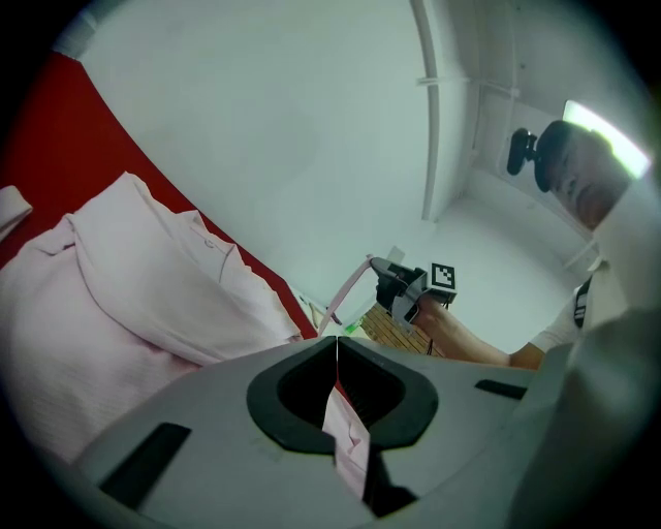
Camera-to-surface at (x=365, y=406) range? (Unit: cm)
8 centimetres

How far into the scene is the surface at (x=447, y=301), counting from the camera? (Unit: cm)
29 centimetres

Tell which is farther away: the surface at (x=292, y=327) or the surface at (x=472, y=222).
the surface at (x=472, y=222)

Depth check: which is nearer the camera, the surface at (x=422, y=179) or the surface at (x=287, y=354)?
the surface at (x=287, y=354)

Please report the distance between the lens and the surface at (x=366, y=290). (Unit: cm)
144 centimetres

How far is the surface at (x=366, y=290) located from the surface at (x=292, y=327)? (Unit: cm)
112 centimetres

